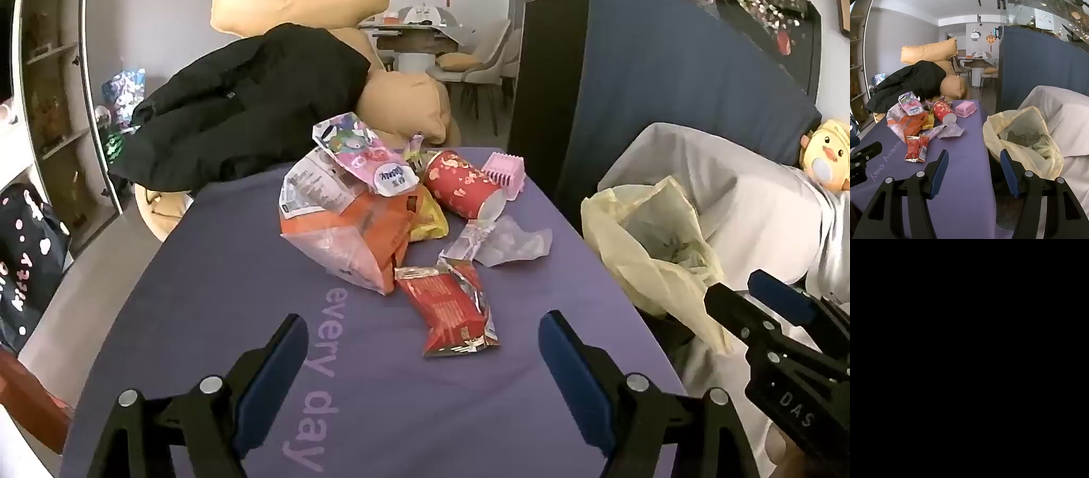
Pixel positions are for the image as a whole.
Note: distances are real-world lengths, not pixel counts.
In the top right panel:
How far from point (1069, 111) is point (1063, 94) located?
3.45 inches

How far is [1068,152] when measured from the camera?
10.41 inches

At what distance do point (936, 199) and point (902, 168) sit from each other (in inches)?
4.81

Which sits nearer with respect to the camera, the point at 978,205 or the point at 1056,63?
the point at 978,205

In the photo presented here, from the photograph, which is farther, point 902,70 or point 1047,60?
point 902,70

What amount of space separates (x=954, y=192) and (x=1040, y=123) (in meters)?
0.317

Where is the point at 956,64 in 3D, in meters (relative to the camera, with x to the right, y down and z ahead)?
(-0.408, -1.696, 3.231)

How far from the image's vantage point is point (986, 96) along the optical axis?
2345 millimetres

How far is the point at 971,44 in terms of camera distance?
3.695 metres

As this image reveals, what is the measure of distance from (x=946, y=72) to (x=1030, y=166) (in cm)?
103.4

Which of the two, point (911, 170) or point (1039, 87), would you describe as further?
point (1039, 87)

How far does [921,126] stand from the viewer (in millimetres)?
356

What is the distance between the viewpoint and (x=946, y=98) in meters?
0.715

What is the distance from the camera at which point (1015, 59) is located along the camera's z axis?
1.375 feet

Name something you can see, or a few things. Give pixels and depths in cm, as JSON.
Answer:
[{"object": "pink basket", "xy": [965, 109], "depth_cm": 42.1}, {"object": "yellow trash bag", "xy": [1013, 118], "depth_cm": 34.3}]

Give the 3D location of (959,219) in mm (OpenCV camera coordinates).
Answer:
(-19, 163, 133)

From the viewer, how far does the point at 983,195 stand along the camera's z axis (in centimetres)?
17.0

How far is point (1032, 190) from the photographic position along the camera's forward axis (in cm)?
5.3
